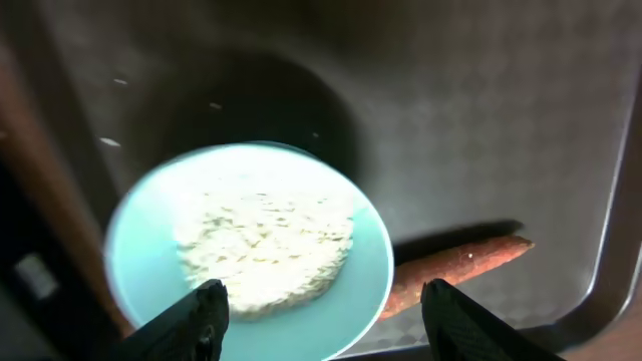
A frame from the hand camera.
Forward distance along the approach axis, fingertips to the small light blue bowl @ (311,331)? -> ~48 mm.
